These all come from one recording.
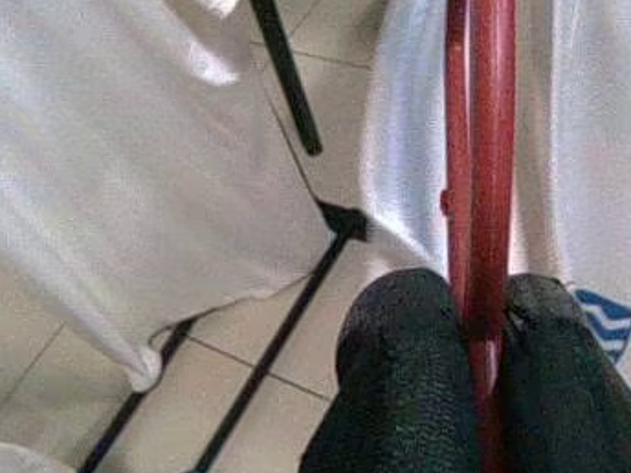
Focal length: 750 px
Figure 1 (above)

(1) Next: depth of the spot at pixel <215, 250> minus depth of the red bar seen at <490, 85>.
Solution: 877 millimeters behind.
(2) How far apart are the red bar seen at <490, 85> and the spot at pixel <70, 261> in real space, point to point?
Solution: 820 millimeters or so.
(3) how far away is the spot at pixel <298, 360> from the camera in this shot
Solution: It's 981 millimeters away.
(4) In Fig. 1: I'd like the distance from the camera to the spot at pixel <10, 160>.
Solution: Maybe 739 millimeters.
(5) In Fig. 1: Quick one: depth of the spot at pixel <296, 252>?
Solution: The depth is 1019 millimeters.
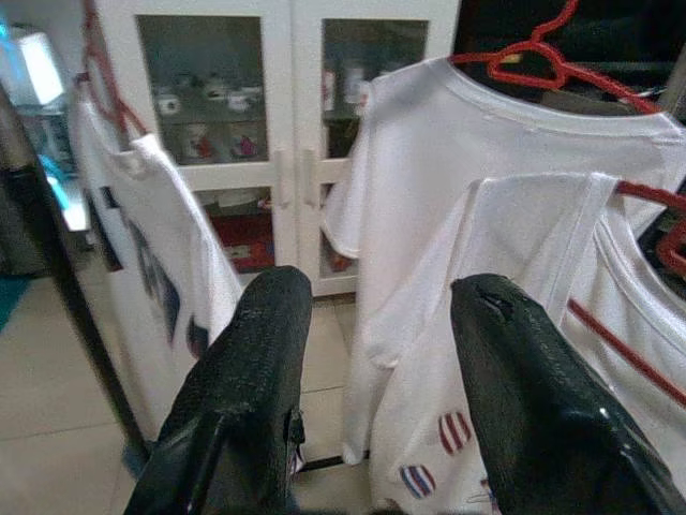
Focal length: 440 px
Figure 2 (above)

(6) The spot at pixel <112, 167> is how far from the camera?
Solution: Looks like 419 millimeters.
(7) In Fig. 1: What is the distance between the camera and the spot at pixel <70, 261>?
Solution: 846 millimeters.
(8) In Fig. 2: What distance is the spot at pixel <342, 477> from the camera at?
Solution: It's roughly 918 millimeters from the lens.
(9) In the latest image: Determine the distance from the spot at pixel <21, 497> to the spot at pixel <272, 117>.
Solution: roughly 933 millimeters
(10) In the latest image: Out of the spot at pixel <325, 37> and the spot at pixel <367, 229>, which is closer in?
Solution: The closer one is the spot at pixel <367, 229>.
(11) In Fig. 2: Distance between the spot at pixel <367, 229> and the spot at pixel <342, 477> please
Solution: Looks like 584 millimeters.
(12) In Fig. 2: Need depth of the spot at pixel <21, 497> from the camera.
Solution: Around 873 millimeters.
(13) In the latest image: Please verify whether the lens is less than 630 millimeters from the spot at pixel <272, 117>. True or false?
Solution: False.
